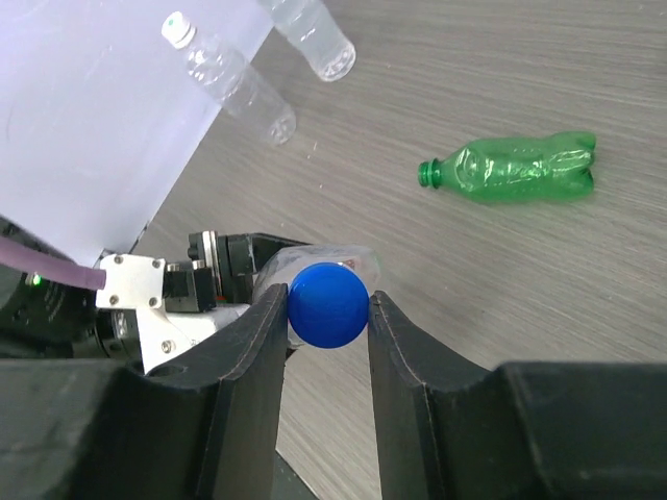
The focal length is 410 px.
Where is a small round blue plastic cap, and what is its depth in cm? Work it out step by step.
Pixel: (327, 299)
Endpoints: (328, 263), (328, 348)
Size in the image = 348 - 263 = 85 px
Real size ~ 3.0 cm
Depth = focal length * real size / size in the image = 410 * 3.0 / 85 = 14.5 cm
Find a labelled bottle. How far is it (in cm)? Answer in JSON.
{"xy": [304, 21], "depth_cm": 49.9}
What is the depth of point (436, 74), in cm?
50.0
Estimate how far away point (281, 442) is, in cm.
45.2
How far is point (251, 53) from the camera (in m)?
0.714
